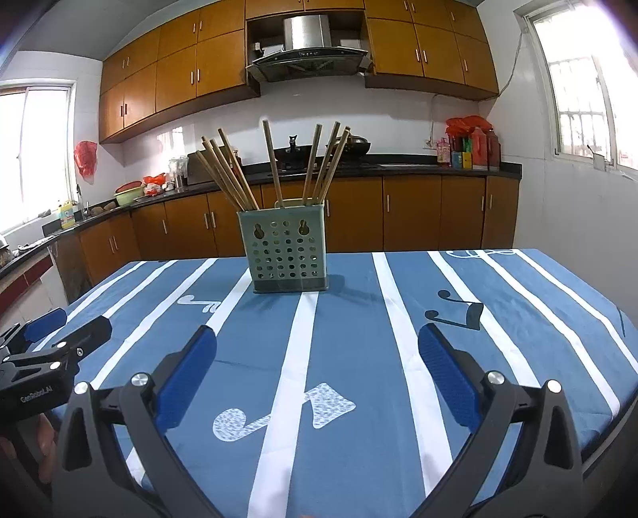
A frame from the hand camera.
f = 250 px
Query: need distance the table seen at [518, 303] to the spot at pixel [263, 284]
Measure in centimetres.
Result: 43.8 centimetres.
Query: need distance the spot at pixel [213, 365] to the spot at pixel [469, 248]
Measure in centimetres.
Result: 182.8 centimetres.
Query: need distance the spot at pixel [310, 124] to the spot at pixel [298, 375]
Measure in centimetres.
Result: 198.6 centimetres.
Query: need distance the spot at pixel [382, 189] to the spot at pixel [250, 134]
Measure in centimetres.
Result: 121.7 centimetres.
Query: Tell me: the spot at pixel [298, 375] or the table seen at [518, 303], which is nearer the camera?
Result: The spot at pixel [298, 375].
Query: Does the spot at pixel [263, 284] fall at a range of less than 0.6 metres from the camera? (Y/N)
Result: Y.
